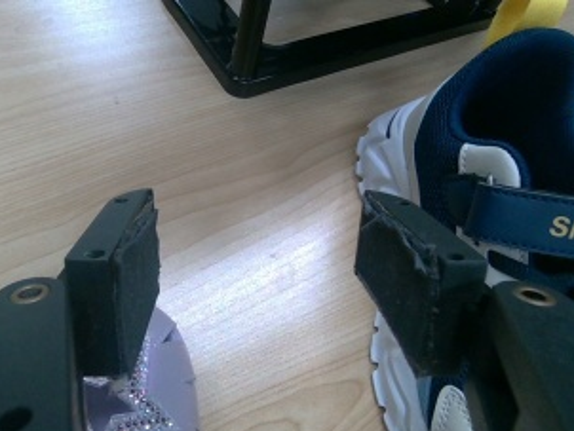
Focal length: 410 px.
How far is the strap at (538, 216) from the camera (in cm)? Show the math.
Physical span ≈ 2.1 cm
Opposite edges: (533, 251), (542, 191)
Span in the image = sqrt((542 - 533)^2 + (251 - 191)^2) = 61 px
Distance = focal length * physical span / span in the image = 410 * 2.1 / 61 = 14.1 cm
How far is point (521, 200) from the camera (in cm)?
13.8
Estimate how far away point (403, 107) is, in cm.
23.5
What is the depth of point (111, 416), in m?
0.128
